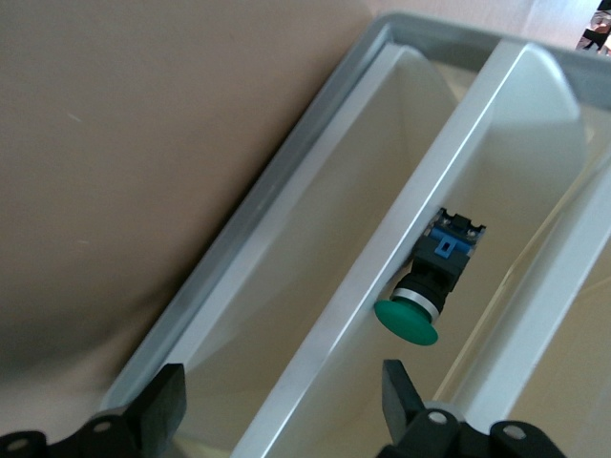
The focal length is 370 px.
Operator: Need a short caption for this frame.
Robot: A gripper hovers over a divided bin with a green push button in one compartment.
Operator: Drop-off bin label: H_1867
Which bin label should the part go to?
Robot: H_1867
Operator: Along the gripper's pointing direction, how far is the fingertip plane from the green-capped button located at (420, 301)?
Robot: roughly 0.007 m
Operator: How far left/right must the TCP travel to sit in line with the green-capped button located at (420, 301)?
Robot: 0.061 m to the right
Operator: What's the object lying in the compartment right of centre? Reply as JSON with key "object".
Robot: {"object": "push button switch with a green cap"}
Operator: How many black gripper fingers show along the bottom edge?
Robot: Two
